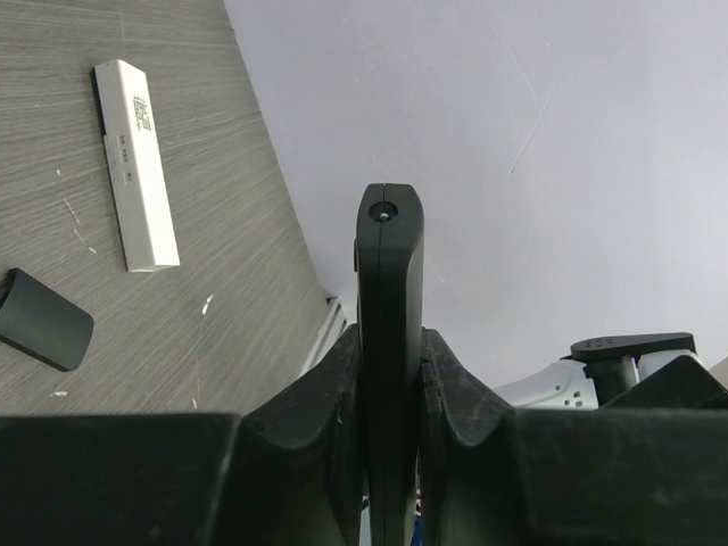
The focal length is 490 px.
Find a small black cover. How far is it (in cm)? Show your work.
Location: (38, 323)
Endpoints: (26, 352), (56, 293)
Size in the image = sqrt((56 - 26)**2 + (352 - 293)**2) = 66 px
Physical size ~ 3.7 cm
Depth = focal length * physical size / size in the image = 490 * 3.7 / 66 = 27.5 cm
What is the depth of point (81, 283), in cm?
30.8
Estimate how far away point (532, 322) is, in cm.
77.6
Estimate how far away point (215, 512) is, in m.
0.033
